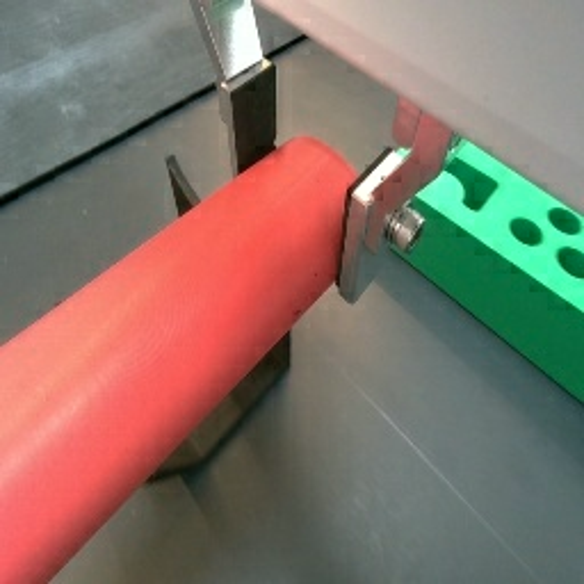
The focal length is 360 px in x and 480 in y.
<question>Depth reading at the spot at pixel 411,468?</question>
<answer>~8.5 inches</answer>
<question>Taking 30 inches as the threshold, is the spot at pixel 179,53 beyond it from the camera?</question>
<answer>No</answer>
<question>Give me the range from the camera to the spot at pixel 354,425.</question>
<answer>~9.1 inches</answer>
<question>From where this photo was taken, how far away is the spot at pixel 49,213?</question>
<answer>~13.3 inches</answer>
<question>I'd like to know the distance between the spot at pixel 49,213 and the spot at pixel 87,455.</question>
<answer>~12.0 inches</answer>
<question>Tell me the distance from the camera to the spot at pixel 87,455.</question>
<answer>~4.0 inches</answer>
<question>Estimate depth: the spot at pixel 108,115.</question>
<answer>~15.1 inches</answer>
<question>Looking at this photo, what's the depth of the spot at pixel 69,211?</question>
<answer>~13.4 inches</answer>
